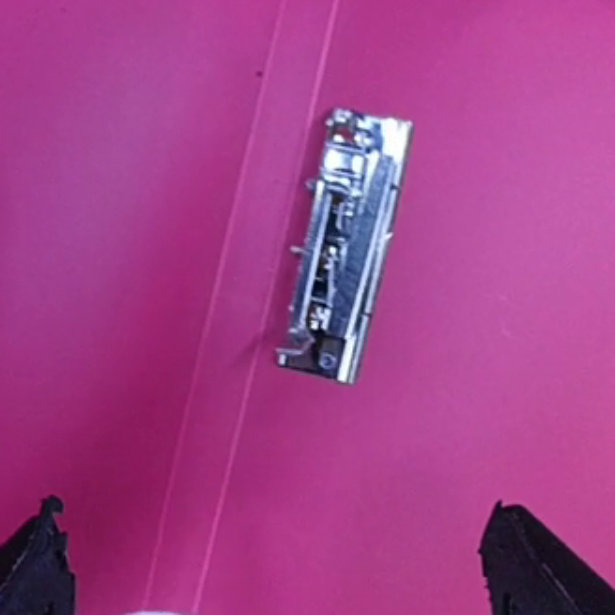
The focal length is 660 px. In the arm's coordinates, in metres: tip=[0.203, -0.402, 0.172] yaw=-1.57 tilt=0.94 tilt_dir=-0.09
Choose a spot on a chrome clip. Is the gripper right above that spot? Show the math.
Chrome clip: at (355, 188)
Where the gripper would land: (232, 542)
Offset right in the image ≈ 0.041 m
Offset up in the image ≈ 0.119 m
Image right, in the arm's axes = (cos(yaw), sin(yaw)) = (cos(-1.57), sin(-1.57)) = (0.001, -1.000)
Image up, in the arm's axes = (-sin(yaw), cos(yaw)) = (1.000, 0.001)
Move = offset right × image right + offset up × image up = 0.041 × (0.001, -1.000) + 0.119 × (1.000, 0.001) = (0.119, -0.041) m
New position = tip + move = (0.203, -0.402) + (0.119, -0.041) = (0.322, -0.443) m
Distance to move = √(0.119² + (-0.041)²) = 0.126 m
Lined up (within 0.02 m)? 0.126 ≥ 0.02, so no
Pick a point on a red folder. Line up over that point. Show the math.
Red folder: at (0, 94)
Where the gripper would land: (232, 542)
Offset right in the image ≈ -0.084 m
Offset up in the image ≈ 0.142 m
Image right, in the arm's axes = (cos(yaw), sin(yaw)) = (cos(-1.57), sin(-1.57)) = (0.001, -1.000)
Image up, in the arm's axes = (-sin(yaw), cos(yaw)) = (1.000, 0.001)
Move = offset right × image right + offset up × image up = -0.084 × (0.001, -1.000) + 0.142 × (1.000, 0.001) = (0.142, 0.084) m
New position = tip + move = (0.203, -0.402) + (0.142, 0.084) = (0.345, -0.318) m
Distance to move = √(0.142² + 0.084²) = 0.165 m
Already lined up (within 0.02 m)? 0.165 ≥ 0.02, so no
